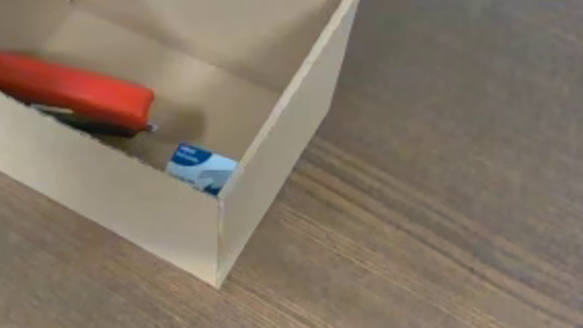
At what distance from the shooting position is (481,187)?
1.332ft

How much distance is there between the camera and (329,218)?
38.6 cm

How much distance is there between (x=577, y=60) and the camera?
0.459m

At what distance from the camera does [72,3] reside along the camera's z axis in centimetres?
44.9

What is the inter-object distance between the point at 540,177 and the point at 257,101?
16.5 cm

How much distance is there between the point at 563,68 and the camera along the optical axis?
1.492 feet

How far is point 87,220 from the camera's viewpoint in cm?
36.9

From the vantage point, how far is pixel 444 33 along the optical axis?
0.462 m

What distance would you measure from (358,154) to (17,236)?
8.02 inches

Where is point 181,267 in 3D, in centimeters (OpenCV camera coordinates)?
(-6.0, 5.6, 35.9)

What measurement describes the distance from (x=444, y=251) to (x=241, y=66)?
0.529 ft

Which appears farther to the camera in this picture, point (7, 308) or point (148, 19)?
point (148, 19)

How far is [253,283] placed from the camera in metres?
0.361

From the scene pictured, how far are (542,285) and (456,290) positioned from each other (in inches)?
1.73

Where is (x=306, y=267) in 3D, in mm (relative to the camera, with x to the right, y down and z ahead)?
(7, 57, 369)

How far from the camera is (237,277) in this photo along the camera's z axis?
1.187 feet

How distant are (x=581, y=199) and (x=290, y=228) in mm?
159

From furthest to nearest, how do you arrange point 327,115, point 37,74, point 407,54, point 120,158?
point 407,54 → point 327,115 → point 37,74 → point 120,158

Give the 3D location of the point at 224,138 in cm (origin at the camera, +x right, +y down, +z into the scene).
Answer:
(-4.1, -1.5, 40.6)

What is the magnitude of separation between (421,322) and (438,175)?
90mm

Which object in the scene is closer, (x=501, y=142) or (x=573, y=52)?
(x=501, y=142)

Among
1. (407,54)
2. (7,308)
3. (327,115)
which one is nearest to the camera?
(7,308)

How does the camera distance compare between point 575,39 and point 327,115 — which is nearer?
point 327,115
